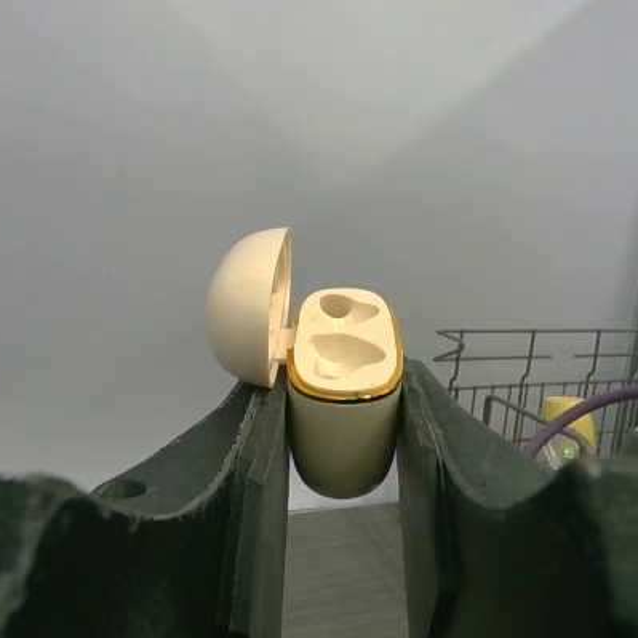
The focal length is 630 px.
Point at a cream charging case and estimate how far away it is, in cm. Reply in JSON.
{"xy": [342, 352], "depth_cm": 12.6}
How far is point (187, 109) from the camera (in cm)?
66.6
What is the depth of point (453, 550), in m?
0.065
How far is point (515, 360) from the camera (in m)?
0.898
